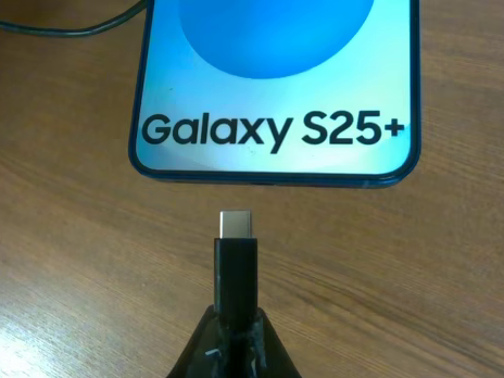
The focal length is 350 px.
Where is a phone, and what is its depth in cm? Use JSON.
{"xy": [278, 92], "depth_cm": 9.4}
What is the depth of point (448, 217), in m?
0.322
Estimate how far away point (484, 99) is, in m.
0.352
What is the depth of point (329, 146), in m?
0.088
